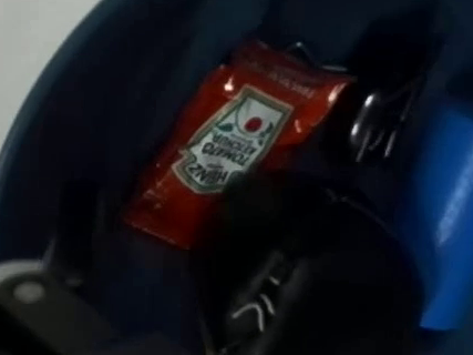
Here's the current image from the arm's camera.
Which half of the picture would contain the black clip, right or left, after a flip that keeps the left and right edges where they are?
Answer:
right
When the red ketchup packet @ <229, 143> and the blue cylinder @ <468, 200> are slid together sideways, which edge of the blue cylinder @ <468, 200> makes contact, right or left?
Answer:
left
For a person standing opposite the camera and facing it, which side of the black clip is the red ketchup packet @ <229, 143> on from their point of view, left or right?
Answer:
right
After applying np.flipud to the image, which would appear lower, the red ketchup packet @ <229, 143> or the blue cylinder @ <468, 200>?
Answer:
the red ketchup packet
